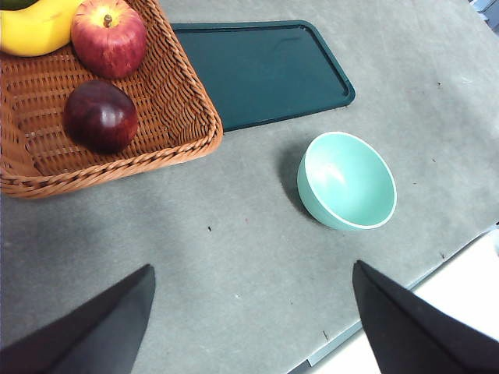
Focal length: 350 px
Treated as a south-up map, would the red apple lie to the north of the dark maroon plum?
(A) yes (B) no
(B) no
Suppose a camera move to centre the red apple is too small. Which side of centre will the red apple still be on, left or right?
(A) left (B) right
(A) left
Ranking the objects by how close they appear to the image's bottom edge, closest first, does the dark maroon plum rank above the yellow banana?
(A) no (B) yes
(B) yes
